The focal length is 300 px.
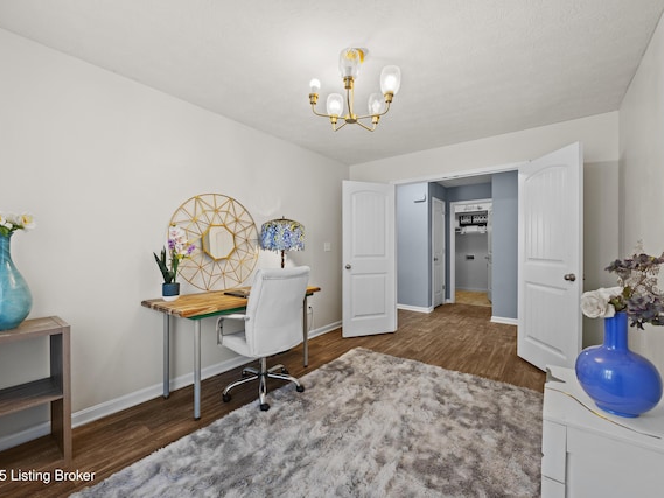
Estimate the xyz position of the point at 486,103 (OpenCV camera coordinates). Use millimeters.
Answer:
(1335, -1263, 2585)

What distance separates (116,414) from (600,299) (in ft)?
9.38

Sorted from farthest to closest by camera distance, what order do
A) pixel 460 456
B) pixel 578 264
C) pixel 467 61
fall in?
pixel 578 264, pixel 467 61, pixel 460 456

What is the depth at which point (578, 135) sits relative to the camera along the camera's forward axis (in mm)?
2886

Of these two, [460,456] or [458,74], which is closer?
[460,456]

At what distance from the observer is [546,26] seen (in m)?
1.66

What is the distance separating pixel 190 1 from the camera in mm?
1529

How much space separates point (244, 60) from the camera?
6.58 feet

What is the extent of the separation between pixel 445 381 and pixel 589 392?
5.31ft

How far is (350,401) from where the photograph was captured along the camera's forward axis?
221cm

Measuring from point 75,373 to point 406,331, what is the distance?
3414 mm

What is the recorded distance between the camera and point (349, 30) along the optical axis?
1.70m

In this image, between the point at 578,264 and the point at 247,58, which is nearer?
the point at 247,58

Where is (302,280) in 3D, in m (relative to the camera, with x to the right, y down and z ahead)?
(-0.21, 0.23, 2.24)

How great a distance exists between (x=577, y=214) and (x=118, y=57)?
11.7 ft

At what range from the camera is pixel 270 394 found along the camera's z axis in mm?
2337

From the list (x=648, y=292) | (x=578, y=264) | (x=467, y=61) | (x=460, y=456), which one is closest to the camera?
(x=648, y=292)

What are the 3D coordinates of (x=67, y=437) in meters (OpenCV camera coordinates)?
(-1.41, 1.01, 1.63)

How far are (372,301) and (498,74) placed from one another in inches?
108

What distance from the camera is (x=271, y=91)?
7.92 feet

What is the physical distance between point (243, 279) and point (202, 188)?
38.0 inches

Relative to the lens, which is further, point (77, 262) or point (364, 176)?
point (364, 176)

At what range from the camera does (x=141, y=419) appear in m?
2.08
